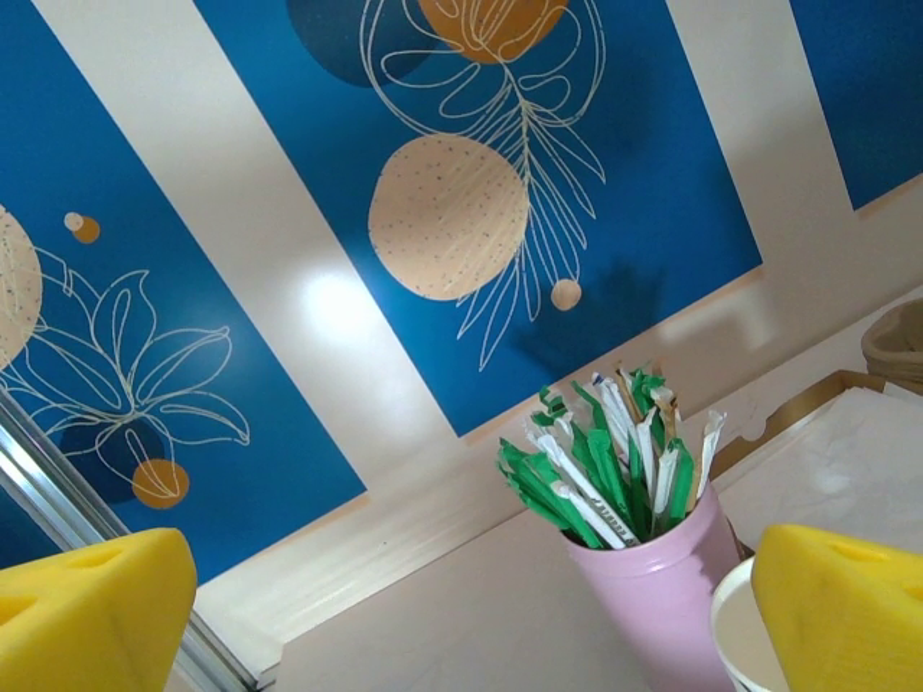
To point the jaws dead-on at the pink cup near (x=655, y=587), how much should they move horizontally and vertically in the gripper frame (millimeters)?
It's 118 mm to the right and 219 mm down in the gripper's frame.
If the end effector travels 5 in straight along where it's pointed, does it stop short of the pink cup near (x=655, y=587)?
yes
